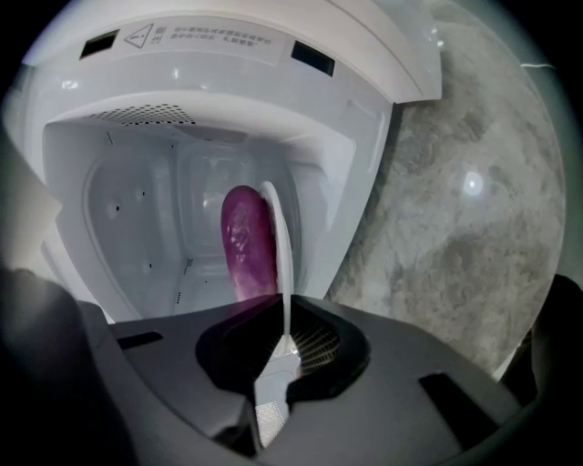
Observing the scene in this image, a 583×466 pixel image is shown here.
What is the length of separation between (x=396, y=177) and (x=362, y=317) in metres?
0.100

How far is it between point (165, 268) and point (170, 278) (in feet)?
0.087

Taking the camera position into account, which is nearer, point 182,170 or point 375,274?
point 375,274

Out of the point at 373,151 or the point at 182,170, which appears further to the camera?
the point at 182,170

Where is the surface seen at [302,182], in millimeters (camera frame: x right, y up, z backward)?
(10, 42, -116)

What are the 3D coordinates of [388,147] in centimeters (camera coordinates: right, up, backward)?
(7.8, 6.7, -8.7)

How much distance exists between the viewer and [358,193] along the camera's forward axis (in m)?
0.086

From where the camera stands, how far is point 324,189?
0.306ft

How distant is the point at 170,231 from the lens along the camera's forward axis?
254 millimetres

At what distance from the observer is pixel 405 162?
77mm

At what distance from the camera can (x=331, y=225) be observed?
0.312 feet

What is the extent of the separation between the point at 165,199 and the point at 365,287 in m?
0.368

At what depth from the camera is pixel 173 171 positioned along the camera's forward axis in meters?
0.228

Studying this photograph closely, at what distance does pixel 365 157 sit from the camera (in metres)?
0.075

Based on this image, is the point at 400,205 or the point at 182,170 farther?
the point at 182,170

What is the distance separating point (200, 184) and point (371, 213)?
0.327m

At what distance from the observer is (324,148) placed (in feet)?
0.258

